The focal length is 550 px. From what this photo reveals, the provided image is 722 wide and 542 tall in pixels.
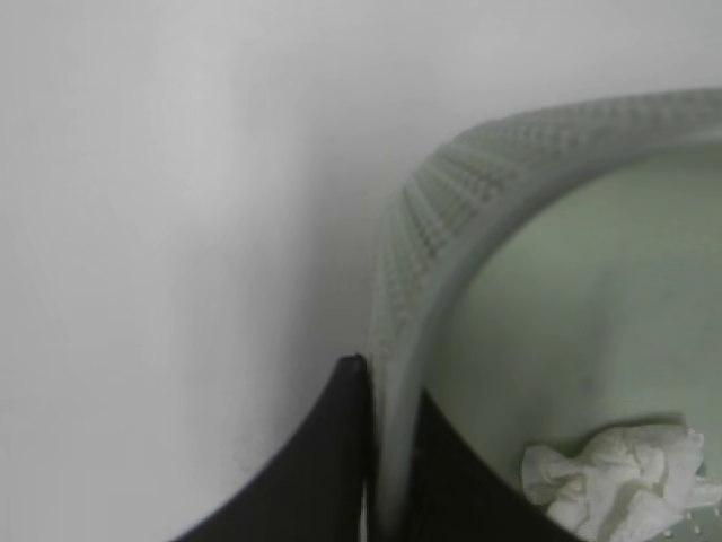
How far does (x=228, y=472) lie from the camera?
0.26 meters

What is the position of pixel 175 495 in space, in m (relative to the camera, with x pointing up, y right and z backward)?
(-0.111, -0.087, -0.258)

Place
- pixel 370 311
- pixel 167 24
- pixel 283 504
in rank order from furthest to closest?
pixel 370 311 > pixel 167 24 > pixel 283 504

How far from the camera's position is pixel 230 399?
24.9cm

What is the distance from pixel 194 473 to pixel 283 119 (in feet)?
0.54

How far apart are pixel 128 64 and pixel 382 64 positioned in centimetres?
9.8

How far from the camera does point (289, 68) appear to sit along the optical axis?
0.717 ft

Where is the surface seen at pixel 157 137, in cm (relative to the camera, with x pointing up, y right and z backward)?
(4.7, -8.2, -22.1)

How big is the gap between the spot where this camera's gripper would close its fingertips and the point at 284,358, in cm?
13.2

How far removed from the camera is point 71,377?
24.2 centimetres

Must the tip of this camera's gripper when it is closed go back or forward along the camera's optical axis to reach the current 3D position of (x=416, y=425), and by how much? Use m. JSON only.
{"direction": "back", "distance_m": 0.032}

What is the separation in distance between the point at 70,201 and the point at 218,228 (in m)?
0.06

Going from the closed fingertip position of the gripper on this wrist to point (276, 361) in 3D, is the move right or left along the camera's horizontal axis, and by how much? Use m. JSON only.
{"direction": "left", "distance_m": 0.041}

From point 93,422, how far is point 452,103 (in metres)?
0.21

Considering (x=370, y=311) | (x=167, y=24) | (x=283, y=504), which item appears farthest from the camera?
(x=370, y=311)

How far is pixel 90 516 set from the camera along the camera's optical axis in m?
0.26

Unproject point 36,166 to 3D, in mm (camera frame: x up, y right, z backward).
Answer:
(35, -130, -221)

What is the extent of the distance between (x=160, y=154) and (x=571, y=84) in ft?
0.55

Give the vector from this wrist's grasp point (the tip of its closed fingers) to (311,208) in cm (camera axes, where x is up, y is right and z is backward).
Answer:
(5.2, -2.4, -11.1)

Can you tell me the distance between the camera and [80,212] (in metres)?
0.23

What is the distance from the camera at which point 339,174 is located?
22.9 centimetres

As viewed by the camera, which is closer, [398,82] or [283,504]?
[283,504]

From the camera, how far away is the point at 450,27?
0.22m

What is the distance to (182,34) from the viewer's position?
0.700 ft

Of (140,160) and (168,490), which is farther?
(168,490)

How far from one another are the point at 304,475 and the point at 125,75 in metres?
0.19
